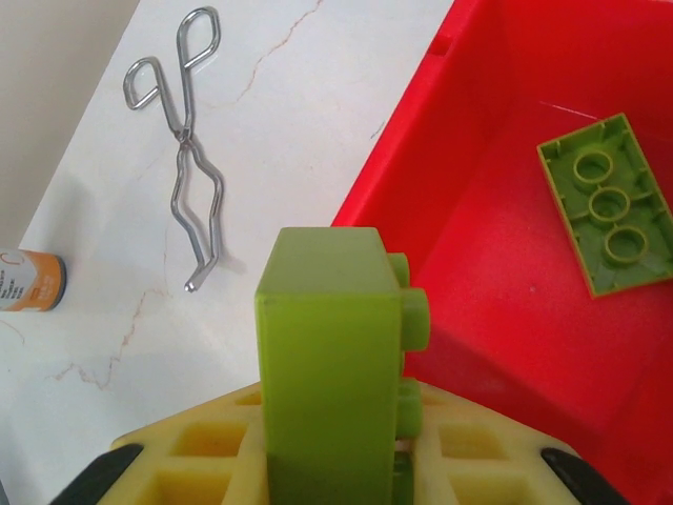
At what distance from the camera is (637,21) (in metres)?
0.120

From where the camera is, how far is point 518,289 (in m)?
0.186

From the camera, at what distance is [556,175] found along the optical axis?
0.577 feet

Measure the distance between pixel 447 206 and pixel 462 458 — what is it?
146 millimetres

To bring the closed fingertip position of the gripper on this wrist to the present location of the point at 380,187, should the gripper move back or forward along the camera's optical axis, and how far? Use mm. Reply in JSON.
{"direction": "forward", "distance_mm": 49}

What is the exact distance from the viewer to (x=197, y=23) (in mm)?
328

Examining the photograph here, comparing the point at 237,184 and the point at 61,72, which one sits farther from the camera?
the point at 61,72

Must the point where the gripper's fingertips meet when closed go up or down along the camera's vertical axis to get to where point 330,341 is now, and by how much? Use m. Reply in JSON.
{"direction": "up", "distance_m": 0.022}

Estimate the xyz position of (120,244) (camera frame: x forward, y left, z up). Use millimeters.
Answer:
(332, 173, 6)

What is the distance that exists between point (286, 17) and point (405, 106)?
0.622 feet

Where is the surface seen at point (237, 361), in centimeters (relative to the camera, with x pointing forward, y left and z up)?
(25.8, 6.1, -6.8)

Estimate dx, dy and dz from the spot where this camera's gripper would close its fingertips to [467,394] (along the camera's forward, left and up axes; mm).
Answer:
(95, -60, -31)

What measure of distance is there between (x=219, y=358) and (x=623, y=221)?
229 millimetres

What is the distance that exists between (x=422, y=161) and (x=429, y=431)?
11.1 cm

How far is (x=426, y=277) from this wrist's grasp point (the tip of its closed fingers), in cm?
12.2

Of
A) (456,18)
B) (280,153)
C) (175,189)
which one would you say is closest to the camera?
(456,18)

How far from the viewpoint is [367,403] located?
5.5 centimetres

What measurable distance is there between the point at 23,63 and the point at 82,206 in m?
0.163

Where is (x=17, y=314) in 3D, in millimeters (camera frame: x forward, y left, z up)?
(393, 305, -59)

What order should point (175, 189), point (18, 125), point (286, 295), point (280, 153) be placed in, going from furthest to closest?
point (18, 125), point (175, 189), point (280, 153), point (286, 295)

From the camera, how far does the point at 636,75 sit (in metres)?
0.141

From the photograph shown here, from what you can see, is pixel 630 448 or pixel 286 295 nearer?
pixel 286 295

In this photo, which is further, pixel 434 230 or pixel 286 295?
pixel 434 230

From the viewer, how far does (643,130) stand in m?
0.169

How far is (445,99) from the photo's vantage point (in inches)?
5.72

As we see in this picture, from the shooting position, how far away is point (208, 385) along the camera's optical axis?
0.872 ft

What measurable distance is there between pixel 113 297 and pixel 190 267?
8.8 centimetres
